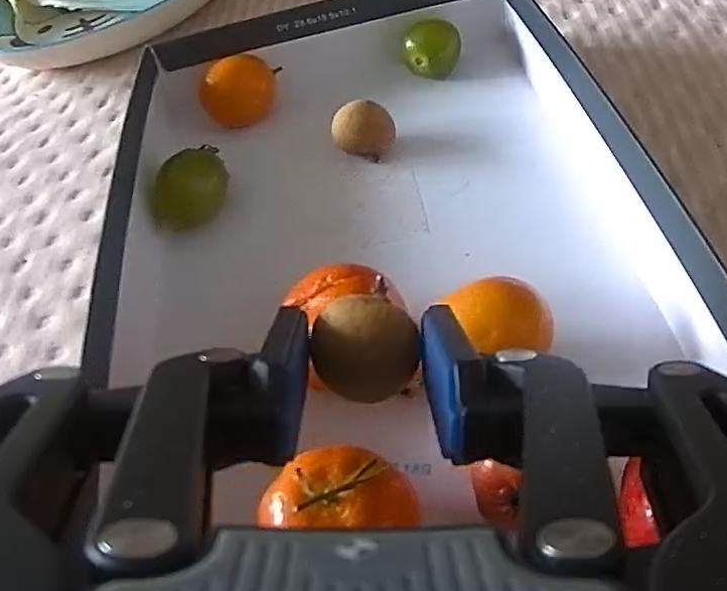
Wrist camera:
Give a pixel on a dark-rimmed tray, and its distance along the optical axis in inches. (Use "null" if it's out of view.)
<601, 120>, 9.5 in
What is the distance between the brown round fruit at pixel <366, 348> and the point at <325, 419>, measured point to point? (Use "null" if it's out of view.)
3.7 in.
